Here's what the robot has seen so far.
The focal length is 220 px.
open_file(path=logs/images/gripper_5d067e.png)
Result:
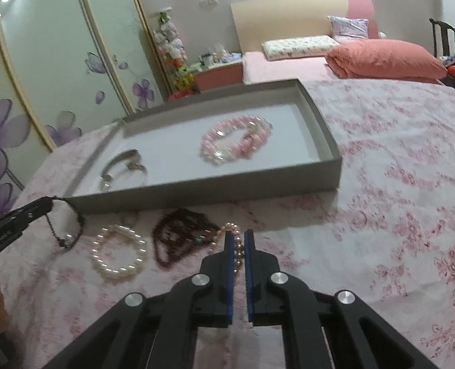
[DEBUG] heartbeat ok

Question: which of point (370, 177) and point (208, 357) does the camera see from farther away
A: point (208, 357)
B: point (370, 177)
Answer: B: point (370, 177)

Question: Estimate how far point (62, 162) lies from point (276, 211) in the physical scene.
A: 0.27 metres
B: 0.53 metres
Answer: B: 0.53 metres

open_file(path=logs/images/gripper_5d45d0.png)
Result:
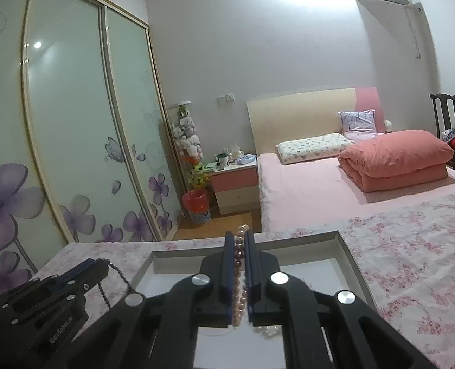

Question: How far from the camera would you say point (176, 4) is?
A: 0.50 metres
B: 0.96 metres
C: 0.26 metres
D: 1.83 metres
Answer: D: 1.83 metres

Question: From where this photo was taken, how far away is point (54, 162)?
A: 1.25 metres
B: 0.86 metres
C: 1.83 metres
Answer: B: 0.86 metres

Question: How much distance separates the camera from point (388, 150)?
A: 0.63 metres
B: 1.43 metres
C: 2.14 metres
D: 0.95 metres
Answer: D: 0.95 metres

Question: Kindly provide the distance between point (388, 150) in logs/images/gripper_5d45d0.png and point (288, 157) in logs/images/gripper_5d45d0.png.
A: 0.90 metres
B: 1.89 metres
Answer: A: 0.90 metres

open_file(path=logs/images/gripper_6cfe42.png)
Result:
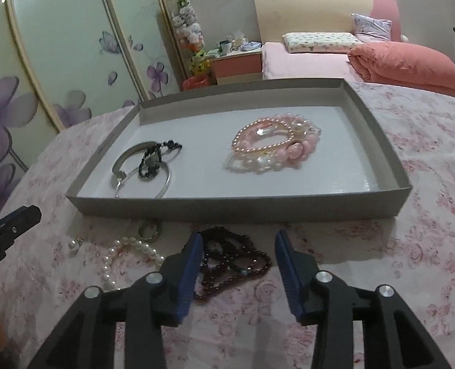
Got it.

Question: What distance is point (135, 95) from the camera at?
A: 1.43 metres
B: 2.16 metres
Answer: A: 1.43 metres

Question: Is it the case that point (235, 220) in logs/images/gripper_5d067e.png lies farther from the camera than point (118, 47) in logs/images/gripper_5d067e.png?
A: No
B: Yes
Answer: A: No

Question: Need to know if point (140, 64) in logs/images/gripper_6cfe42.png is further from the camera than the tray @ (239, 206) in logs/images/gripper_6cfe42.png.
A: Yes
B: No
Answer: A: Yes

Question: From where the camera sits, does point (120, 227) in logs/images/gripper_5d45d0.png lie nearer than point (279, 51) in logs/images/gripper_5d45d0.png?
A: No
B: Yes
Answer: B: Yes

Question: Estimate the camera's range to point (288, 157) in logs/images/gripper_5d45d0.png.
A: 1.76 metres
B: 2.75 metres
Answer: A: 1.76 metres

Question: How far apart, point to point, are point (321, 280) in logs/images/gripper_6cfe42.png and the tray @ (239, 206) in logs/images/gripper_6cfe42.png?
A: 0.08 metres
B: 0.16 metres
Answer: A: 0.08 metres

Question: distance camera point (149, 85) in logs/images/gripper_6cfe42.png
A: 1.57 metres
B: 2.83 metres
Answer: A: 1.57 metres

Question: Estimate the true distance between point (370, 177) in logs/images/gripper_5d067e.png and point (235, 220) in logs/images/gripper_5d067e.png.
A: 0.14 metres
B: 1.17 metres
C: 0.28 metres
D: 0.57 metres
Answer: A: 0.14 metres

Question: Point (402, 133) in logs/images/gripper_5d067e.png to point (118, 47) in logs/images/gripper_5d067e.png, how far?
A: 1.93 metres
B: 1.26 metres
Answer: A: 1.93 metres

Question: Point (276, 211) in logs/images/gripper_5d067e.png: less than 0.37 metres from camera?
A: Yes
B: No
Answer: A: Yes

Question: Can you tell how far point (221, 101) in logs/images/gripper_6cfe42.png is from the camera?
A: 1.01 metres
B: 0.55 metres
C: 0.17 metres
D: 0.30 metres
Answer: D: 0.30 metres

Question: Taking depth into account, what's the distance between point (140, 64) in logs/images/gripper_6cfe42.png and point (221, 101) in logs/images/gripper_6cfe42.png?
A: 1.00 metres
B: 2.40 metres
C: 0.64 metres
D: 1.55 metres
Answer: D: 1.55 metres

